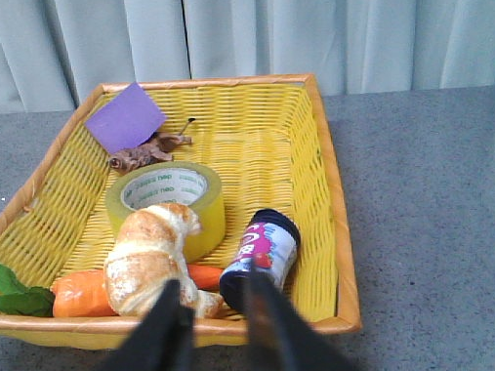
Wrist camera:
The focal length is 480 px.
If this photo were rotated a full 360 degrees, would the orange carrot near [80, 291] end up to the right or left of the tape?
Answer:
left
Where should a text box go to avoid covering the orange carrot, left or right?
Answer:
right
Scanning the photo from top to bottom, do you reach the orange carrot before the tape?
Answer:
no
